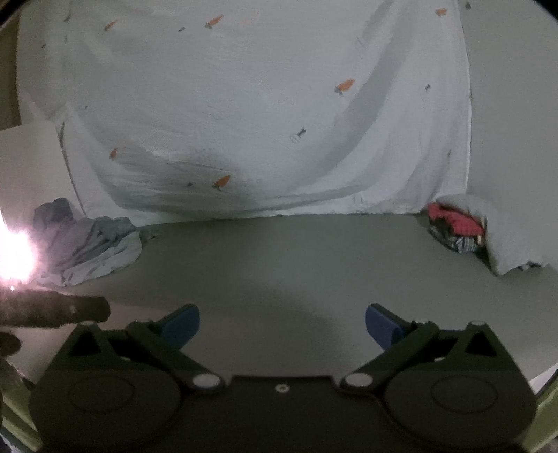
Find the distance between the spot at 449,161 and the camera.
83.5 centimeters.
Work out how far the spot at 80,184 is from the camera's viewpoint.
About 85.1 centimeters.
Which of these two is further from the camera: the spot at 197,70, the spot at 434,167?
My answer is the spot at 434,167.
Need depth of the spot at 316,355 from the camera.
Depth: 38.6 centimeters.
